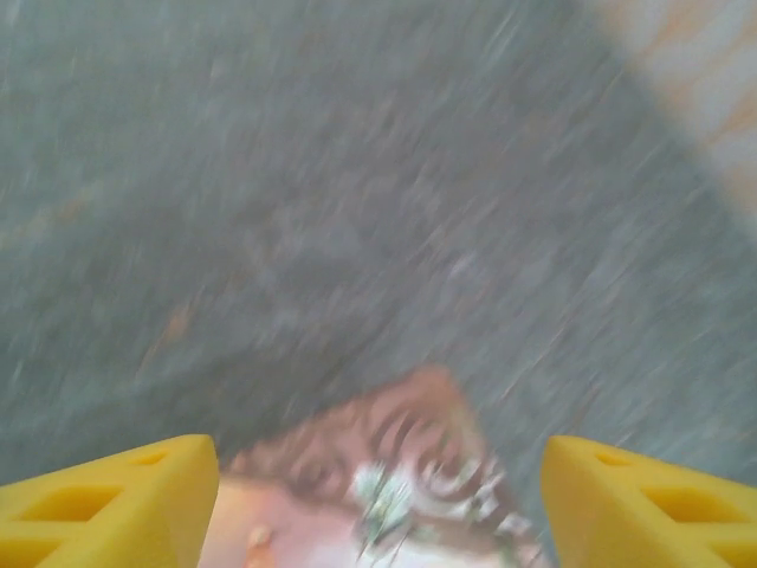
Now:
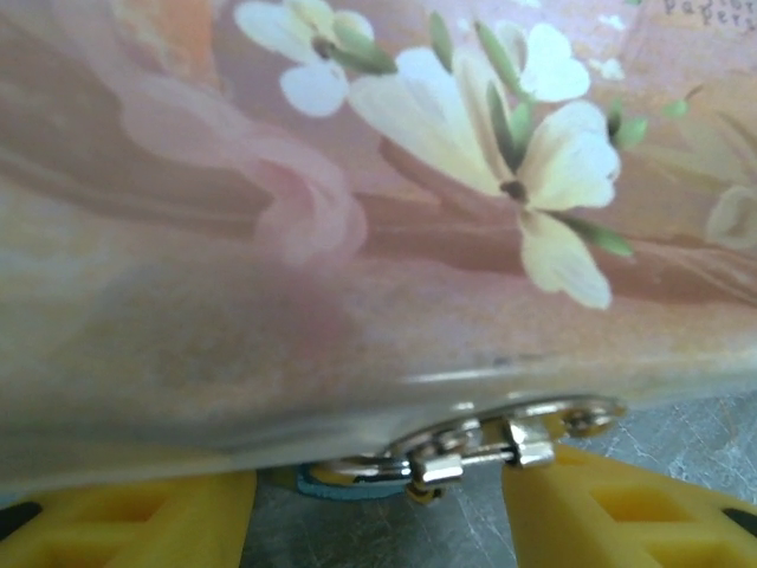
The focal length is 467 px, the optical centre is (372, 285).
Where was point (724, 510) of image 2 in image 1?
on the gripper
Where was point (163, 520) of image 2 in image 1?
on the gripper
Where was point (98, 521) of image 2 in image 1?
on the gripper
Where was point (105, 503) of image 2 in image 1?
on the gripper
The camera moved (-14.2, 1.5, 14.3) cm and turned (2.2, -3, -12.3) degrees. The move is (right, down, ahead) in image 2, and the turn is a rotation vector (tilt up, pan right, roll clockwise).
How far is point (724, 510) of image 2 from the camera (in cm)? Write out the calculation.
Match in image 1: it moves with the camera, so can't triangulate
Estimated depth ≈ 6.3 cm
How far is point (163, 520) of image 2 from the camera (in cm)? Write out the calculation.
Match in image 1: it moves with the camera, so can't triangulate
Estimated depth ≈ 6.1 cm
